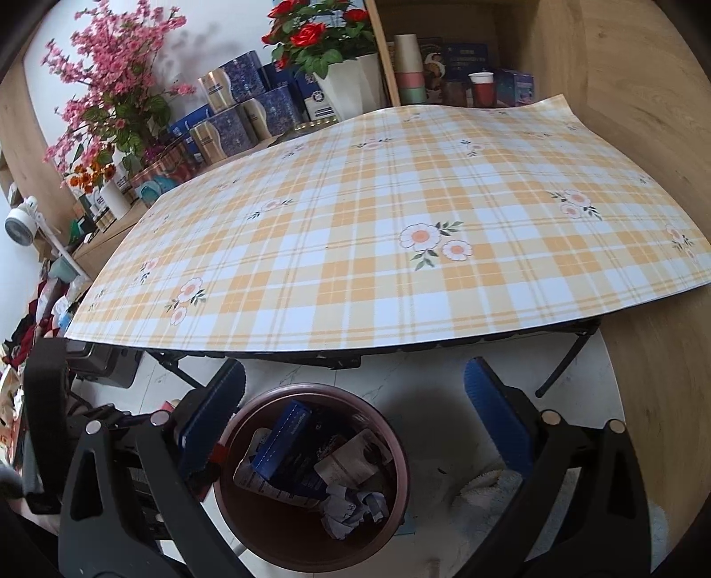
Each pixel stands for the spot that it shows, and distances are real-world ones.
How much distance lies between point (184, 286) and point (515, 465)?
0.359 m

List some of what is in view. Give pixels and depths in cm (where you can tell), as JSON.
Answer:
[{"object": "desk", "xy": [378, 248], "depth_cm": 25.1}, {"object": "blue box", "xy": [281, 437], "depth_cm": 31.0}, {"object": "bin", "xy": [310, 547]}]

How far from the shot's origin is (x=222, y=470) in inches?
11.09

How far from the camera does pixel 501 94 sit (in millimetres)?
585

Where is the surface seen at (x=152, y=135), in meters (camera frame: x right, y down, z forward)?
(-0.885, -0.650, 0.810)

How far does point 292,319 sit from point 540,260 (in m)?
0.216

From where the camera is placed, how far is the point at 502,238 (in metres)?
0.223

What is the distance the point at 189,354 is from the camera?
0.754 feet

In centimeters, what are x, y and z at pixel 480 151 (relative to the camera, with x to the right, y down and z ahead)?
(18.5, -19.8, 34.3)

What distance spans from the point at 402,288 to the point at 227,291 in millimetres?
178

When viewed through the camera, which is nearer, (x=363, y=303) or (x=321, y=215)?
(x=363, y=303)

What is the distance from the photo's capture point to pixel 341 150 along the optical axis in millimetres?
454

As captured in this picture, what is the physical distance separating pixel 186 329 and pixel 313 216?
0.193 meters

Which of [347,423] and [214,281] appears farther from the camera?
[347,423]

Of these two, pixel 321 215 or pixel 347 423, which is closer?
pixel 321 215

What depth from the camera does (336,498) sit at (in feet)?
0.971

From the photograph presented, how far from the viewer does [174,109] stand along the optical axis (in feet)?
2.676

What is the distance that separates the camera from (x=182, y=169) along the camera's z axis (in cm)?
76.0
